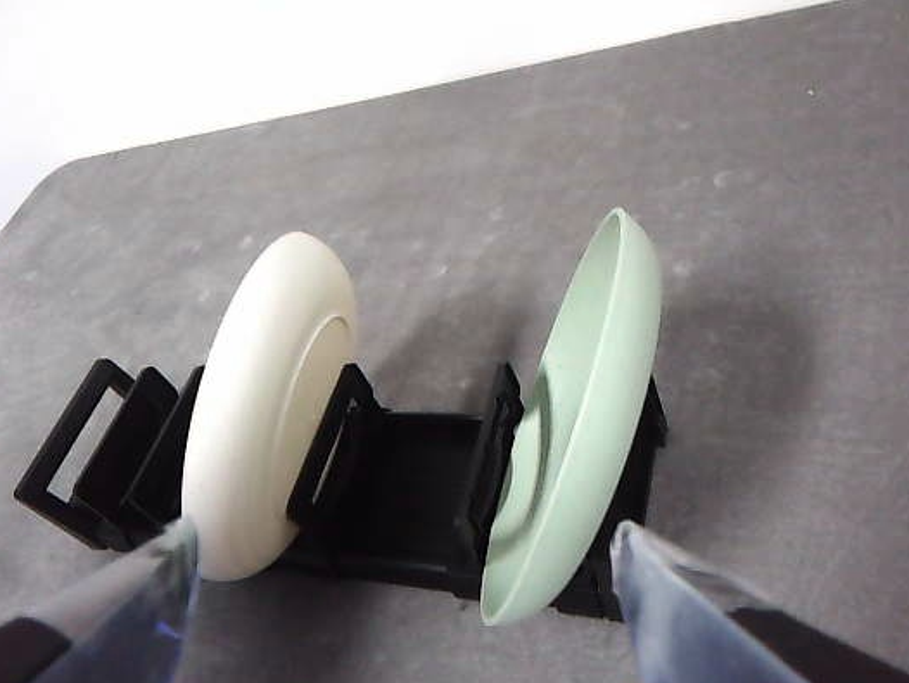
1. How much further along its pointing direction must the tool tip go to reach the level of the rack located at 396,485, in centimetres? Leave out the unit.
32.6
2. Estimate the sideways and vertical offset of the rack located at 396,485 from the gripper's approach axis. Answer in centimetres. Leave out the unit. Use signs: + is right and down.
[-0.7, 16.0]
